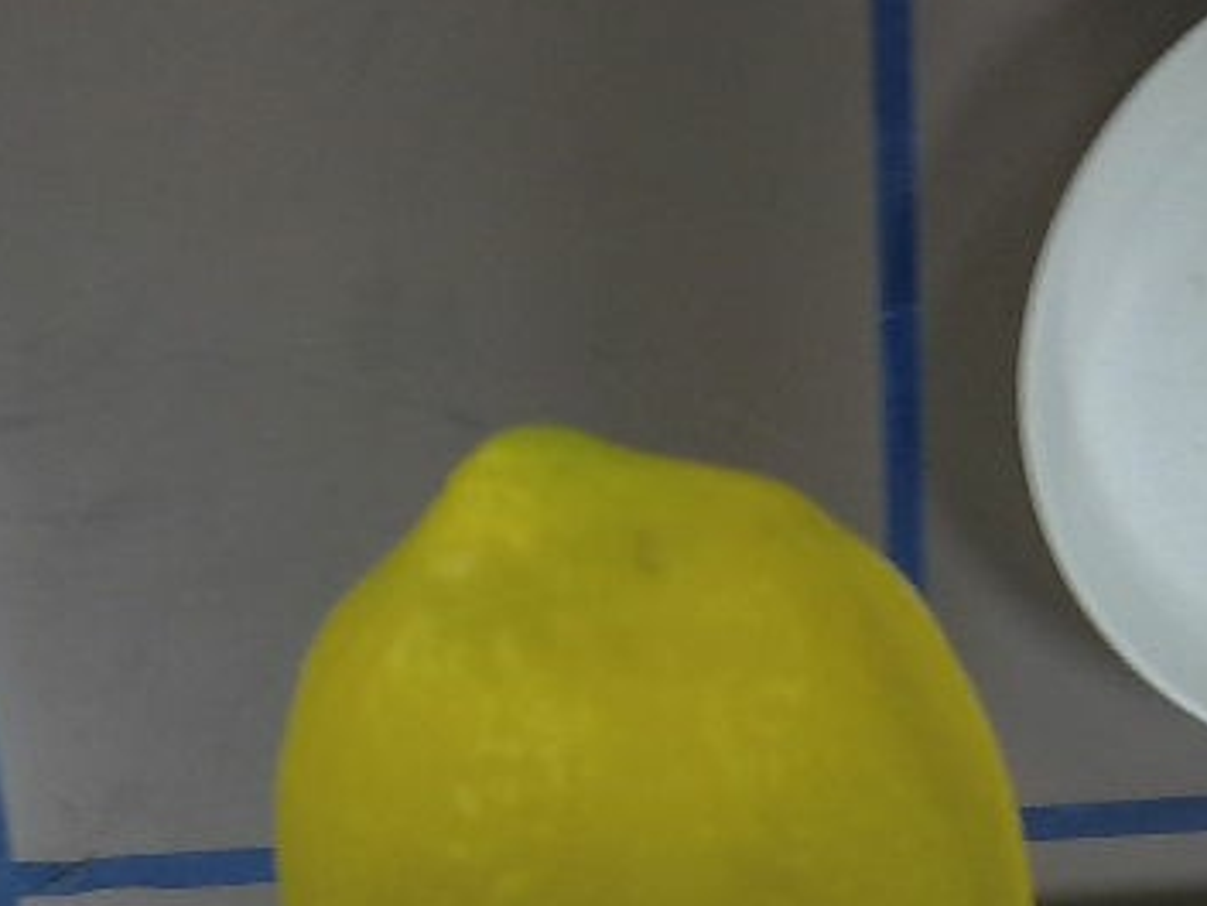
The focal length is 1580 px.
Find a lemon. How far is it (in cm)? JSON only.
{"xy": [654, 887], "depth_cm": 12.3}
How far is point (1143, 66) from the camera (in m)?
0.377
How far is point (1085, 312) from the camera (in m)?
0.382
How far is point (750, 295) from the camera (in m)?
0.386
